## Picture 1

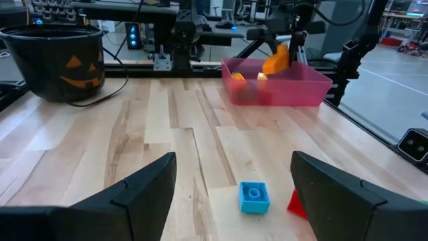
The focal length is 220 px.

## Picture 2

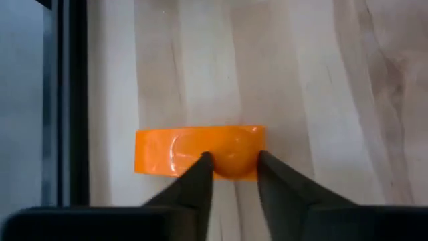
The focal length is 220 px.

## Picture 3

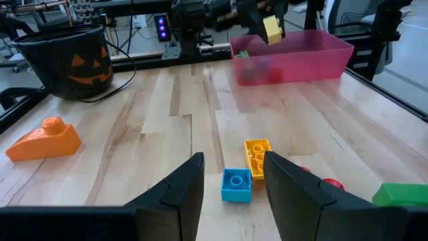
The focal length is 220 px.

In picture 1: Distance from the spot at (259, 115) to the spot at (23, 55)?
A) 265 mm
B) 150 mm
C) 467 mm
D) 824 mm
C
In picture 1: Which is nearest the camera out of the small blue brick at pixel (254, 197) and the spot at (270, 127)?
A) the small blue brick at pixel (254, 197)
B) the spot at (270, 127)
A
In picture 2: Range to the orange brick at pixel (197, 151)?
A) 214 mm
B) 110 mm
B
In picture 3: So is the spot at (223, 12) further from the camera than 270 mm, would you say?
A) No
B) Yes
B
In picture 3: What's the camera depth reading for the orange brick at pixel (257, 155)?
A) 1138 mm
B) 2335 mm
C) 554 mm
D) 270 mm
D
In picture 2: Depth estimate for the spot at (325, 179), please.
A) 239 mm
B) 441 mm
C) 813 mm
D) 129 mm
D
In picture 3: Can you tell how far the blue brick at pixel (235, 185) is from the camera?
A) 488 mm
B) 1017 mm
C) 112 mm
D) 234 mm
D
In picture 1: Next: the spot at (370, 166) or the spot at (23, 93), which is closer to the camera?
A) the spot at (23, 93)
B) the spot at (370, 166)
B
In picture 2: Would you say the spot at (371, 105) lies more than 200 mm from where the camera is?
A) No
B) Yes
A
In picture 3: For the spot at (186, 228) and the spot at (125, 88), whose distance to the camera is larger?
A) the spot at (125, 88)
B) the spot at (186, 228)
A
